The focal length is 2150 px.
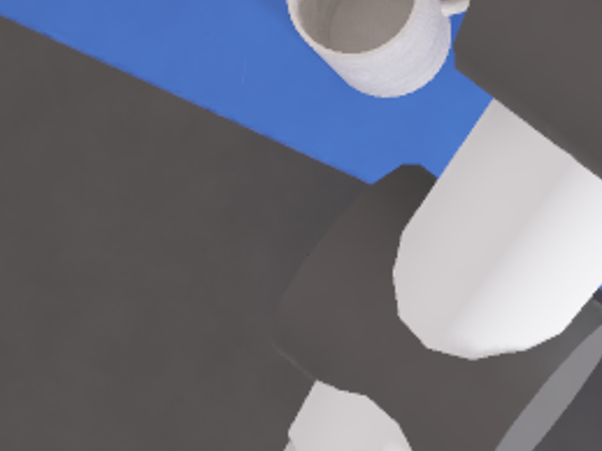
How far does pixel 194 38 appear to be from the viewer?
138.2cm

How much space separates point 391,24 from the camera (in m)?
1.350

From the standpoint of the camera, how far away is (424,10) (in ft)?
4.120

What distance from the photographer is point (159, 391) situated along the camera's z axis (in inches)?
81.42
